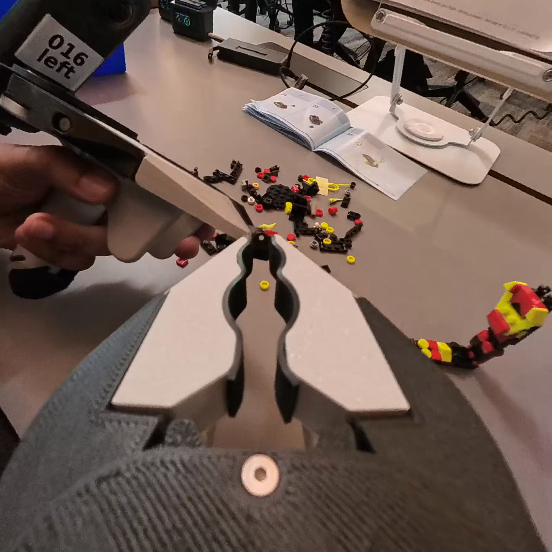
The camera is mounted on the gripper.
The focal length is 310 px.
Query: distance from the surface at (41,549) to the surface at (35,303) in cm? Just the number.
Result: 24.1
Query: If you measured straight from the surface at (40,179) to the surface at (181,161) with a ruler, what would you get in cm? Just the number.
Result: 22.1
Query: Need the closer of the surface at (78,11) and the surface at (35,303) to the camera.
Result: surface at (78,11)
